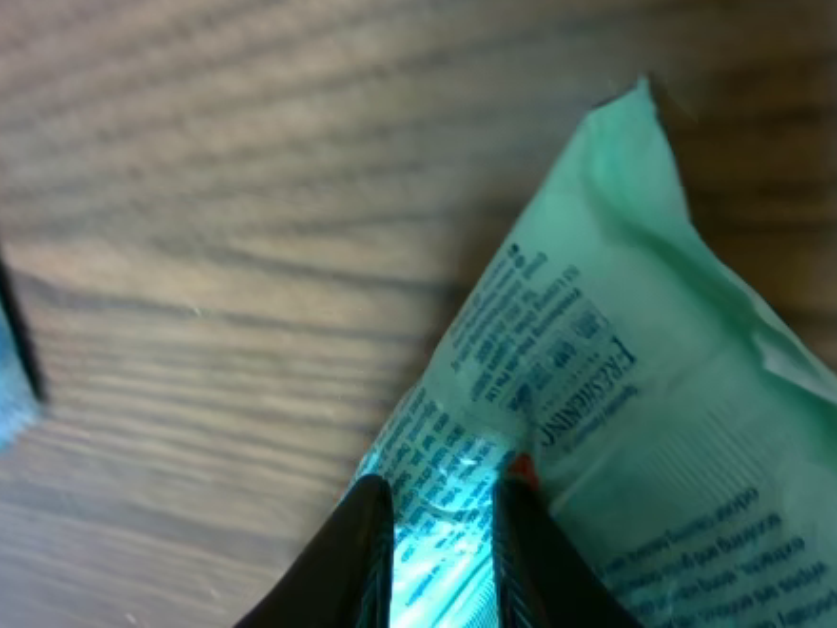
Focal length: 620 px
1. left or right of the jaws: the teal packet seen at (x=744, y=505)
right
